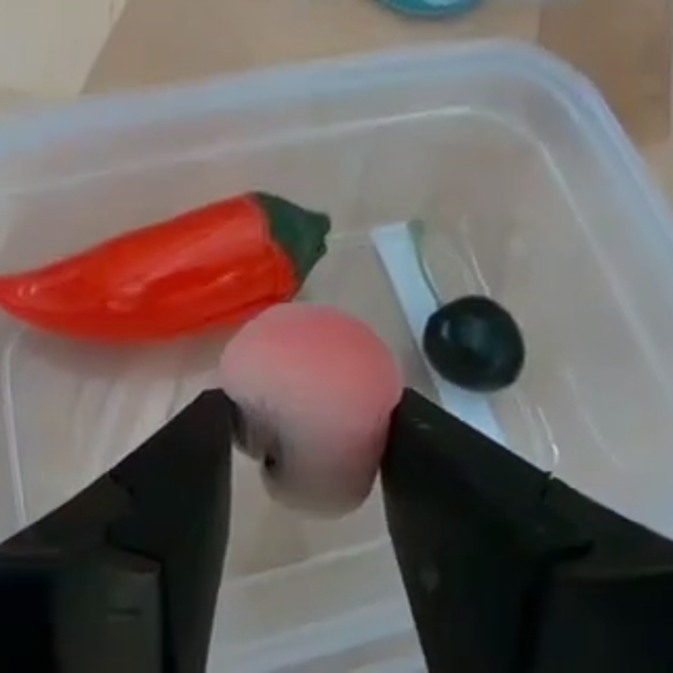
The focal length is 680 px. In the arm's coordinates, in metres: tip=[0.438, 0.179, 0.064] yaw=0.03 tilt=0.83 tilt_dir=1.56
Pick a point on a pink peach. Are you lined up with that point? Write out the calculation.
Pink peach: at (310, 404)
Spot straight below the gripper: (311, 420)
Gap right in the picture ≈ -0.001 m
Gap up in the picture ≈ -0.002 m
Picture right, in the arm's axes = (cos(yaw), sin(yaw)) = (cos(0.03), sin(0.03)) = (1.000, 0.030)
Picture up, in the arm's axes = (-sin(yaw), cos(yaw)) = (-0.030, 1.000)
Move = gap right × picture right + gap up × picture up = -0.001 × (1.000, 0.030) + (-0.002) × (-0.030, 1.000) = (-0.001, -0.002) m
Goal = tip + move = (0.438, 0.179) + (-0.001, -0.002) = (0.437, 0.177) m
Length of the move = √((-0.001)² + (-0.002)²) = 0.002 m
Lined up (within 0.02 m)? 0.002 < 0.02, so yes
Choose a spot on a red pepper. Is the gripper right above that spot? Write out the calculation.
Red pepper: at (148, 276)
Spot straight below the gripper: (311, 420)
Gap right in the picture ≈ -0.033 m
Gap up in the picture ≈ 0.047 m
Picture right, in the arm's axes = (cos(yaw), sin(yaw)) = (cos(0.03), sin(0.03)) = (1.000, 0.030)
Picture up, in the arm's axes = (-sin(yaw), cos(yaw)) = (-0.030, 1.000)
Move = gap right × picture right + gap up × picture up = -0.033 × (1.000, 0.030) + 0.047 × (-0.030, 1.000) = (-0.034, 0.046) m
Goal = tip + move = (0.438, 0.179) + (-0.034, 0.046) = (0.404, 0.225) m
Length of the move = √((-0.034)² + 0.046²) = 0.057 m
Lined up (within 0.02 m)? 0.057 ≥ 0.02, so no
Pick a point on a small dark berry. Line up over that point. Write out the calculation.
Small dark berry: at (472, 343)
Spot straight below the gripper: (311, 420)
Gap right in the picture ≈ 0.046 m
Gap up in the picture ≈ 0.034 m
Picture right, in the arm's axes = (cos(yaw), sin(yaw)) = (cos(0.03), sin(0.03)) = (1.000, 0.030)
Picture up, in the arm's axes = (-sin(yaw), cos(yaw)) = (-0.030, 1.000)
Move = gap right × picture right + gap up × picture up = 0.046 × (1.000, 0.030) + 0.034 × (-0.030, 1.000) = (0.045, 0.035) m
Goal = tip + move = (0.438, 0.179) + (0.045, 0.035) = (0.483, 0.214) m
Length of the move = √(0.045² + 0.035²) = 0.057 m
Lined up before the move (within 0.02 m)? 0.057 ≥ 0.02, so no
